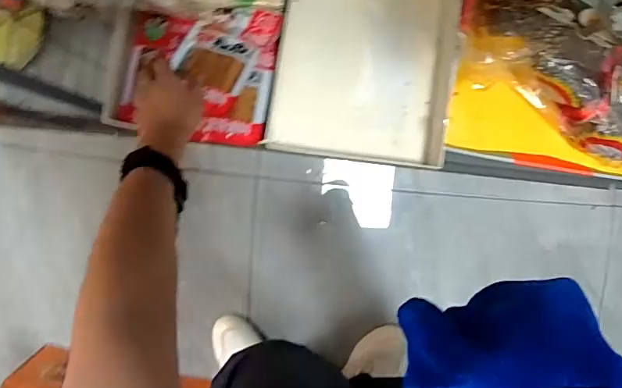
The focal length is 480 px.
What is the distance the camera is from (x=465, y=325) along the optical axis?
0.307 meters

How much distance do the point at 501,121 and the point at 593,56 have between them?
227 mm

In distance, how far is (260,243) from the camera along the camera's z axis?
2.919 feet

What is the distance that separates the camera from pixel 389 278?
0.923 metres

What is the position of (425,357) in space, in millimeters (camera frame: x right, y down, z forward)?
(78, 121, 329)

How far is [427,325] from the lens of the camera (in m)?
0.337

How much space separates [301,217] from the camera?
0.899 meters

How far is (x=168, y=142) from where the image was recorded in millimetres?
480

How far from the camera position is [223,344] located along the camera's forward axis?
0.832 meters

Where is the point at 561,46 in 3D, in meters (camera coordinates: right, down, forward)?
(0.365, -0.217, 0.617)

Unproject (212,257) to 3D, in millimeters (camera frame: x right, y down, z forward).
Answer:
(-185, 118, 880)

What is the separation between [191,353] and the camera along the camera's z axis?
865 mm

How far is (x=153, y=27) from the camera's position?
684 millimetres

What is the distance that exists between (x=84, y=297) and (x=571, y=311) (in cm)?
31.6
